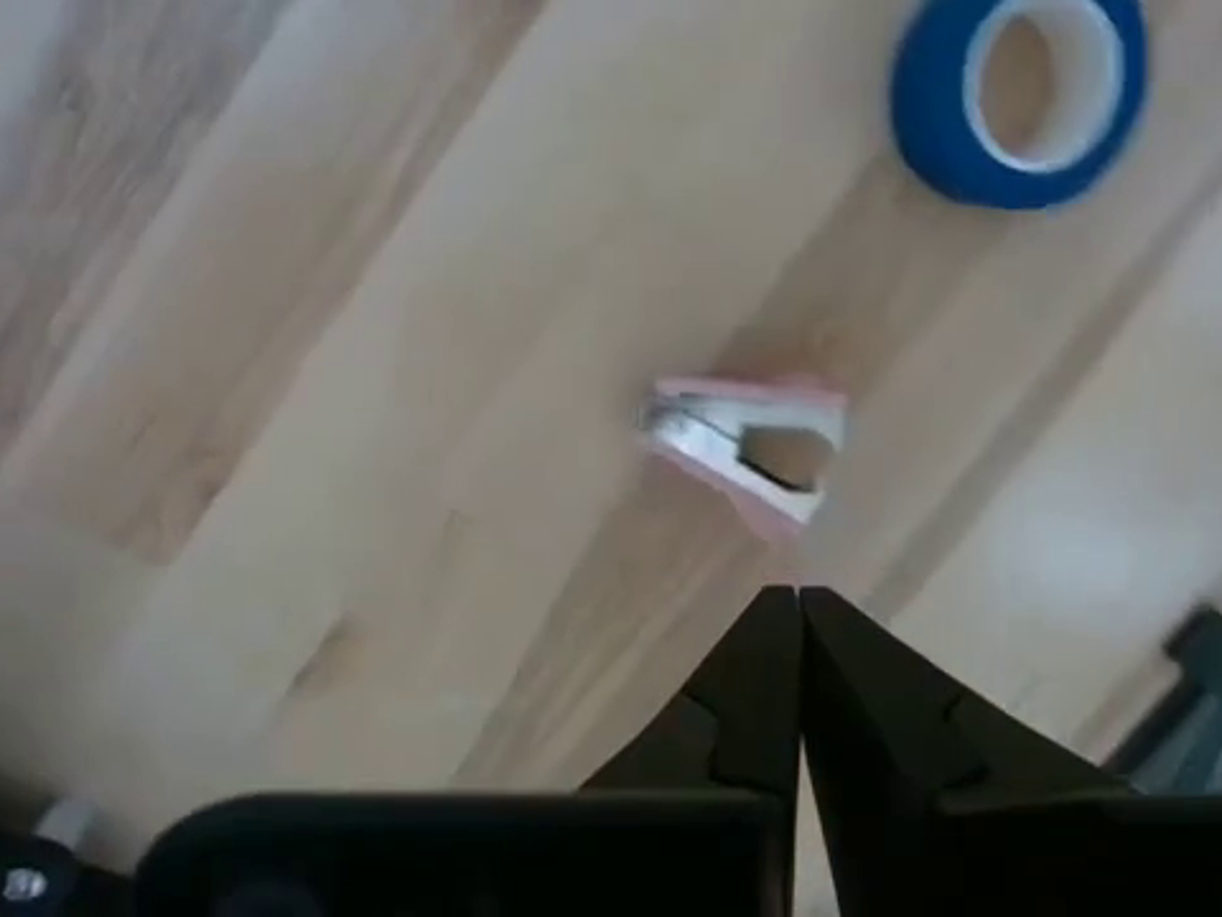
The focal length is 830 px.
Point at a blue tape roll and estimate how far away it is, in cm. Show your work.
Location: (966, 166)
Edge pixels: (892, 104), (1144, 104)
Apparent span = 1144 - 892 = 252 px
True span ≈ 6.5 cm
Depth = focal length * true span / apparent span = 830 * 6.5 / 252 = 21.4 cm
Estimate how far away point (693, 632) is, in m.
0.270
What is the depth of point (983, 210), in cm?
23.8
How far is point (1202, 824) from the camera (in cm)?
3.5
